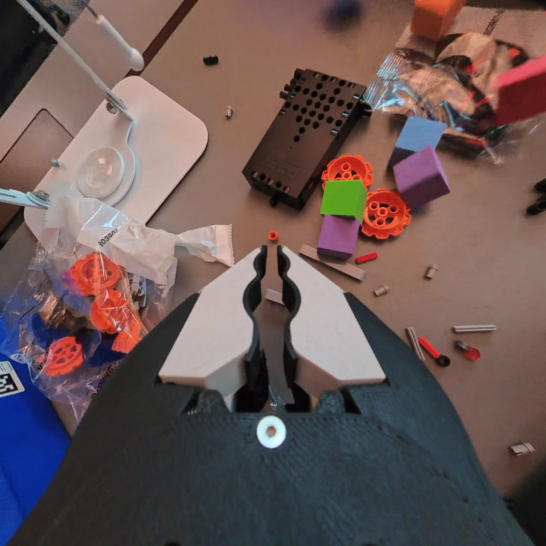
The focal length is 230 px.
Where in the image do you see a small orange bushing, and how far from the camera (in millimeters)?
(273, 235), 204 millimeters

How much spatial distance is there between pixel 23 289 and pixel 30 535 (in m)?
0.291

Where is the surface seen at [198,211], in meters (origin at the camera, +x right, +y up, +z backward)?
(-0.075, 0.061, -0.229)

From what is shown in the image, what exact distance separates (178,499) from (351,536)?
0.097ft

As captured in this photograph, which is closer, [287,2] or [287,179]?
[287,179]

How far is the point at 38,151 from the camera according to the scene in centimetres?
30.5

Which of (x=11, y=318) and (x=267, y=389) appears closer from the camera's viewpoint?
(x=267, y=389)

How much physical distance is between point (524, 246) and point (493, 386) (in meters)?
0.098

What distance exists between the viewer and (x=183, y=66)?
0.865 feet

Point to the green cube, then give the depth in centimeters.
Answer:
(342, 198), 16.3 centimeters

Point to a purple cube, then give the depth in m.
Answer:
(338, 237), 0.164 m

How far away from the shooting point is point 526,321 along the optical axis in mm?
153

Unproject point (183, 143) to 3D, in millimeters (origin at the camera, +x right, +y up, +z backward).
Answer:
(-95, 138, -243)

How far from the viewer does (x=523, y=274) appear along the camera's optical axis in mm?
157

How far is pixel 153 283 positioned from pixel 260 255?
0.438 ft

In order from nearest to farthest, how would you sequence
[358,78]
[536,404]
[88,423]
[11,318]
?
1. [88,423]
2. [536,404]
3. [358,78]
4. [11,318]

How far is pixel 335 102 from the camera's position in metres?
0.184

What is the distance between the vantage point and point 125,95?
0.899 ft

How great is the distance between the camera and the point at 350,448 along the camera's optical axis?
0.153 ft

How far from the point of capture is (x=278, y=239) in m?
0.205
